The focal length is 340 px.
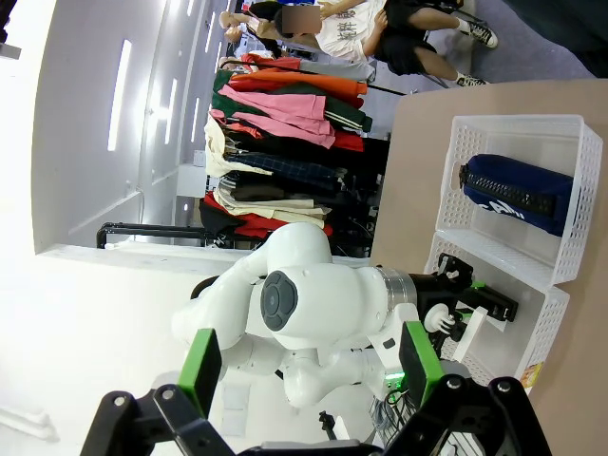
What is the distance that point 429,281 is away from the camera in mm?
440

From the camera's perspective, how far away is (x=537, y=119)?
14.41 inches

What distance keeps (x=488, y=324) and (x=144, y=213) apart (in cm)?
442.4

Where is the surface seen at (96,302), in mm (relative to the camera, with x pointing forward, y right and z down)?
(1807, -1276, 416)

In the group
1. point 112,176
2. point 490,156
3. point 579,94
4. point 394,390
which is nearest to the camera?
point 579,94

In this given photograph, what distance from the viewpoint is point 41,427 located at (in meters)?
1.90

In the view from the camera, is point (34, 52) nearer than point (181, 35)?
Yes

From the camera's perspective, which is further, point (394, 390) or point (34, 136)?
point (34, 136)

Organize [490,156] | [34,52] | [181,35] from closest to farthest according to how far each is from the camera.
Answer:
[490,156]
[34,52]
[181,35]

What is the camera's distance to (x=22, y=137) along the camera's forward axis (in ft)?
5.25

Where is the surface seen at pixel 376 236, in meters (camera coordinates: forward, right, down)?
(1.041, 0.219, 0.005)

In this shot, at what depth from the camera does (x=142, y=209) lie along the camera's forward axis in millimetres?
4109

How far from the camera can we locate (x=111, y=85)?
269.2cm

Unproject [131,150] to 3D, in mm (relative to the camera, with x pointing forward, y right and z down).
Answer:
(3511, -1983, -957)

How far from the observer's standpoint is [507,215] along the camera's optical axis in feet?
1.66

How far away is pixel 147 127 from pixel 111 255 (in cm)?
262.1

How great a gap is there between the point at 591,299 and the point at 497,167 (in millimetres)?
239

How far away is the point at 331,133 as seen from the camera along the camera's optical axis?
5.988 feet

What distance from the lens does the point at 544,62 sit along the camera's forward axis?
3.949 feet

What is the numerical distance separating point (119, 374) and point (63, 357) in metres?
0.45

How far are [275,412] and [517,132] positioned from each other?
2.39m

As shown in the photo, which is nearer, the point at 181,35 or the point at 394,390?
the point at 394,390

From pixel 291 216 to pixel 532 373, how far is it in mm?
1761
